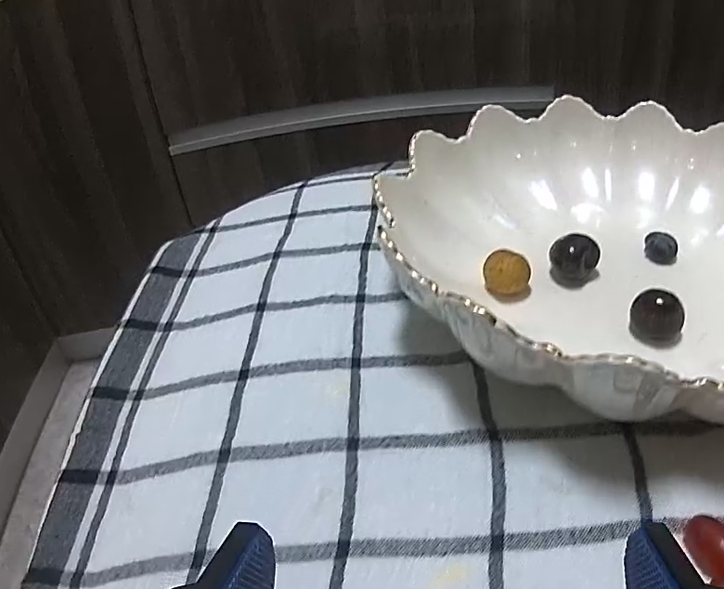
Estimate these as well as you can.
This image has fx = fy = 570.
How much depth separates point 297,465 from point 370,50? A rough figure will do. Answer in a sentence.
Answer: I'd say 50 cm.
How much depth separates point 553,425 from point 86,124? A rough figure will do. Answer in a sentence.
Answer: I'd say 56 cm.
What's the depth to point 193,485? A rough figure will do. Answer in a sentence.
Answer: It's about 24 cm away.
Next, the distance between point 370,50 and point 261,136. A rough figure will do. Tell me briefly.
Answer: Straight line: 20 cm.
